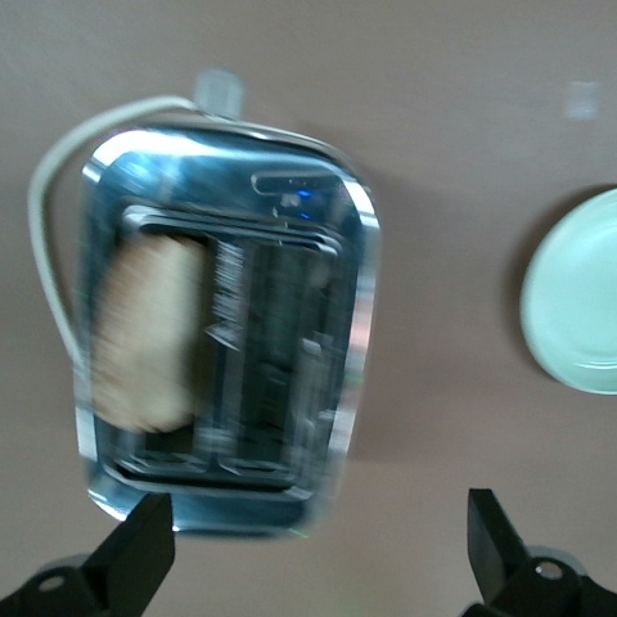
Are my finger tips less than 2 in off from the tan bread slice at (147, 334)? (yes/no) No
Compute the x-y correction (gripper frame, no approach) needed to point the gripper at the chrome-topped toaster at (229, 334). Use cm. Left: 5.9 cm and up: 4.1 cm
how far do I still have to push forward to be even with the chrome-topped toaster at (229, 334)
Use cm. ~11.4 cm
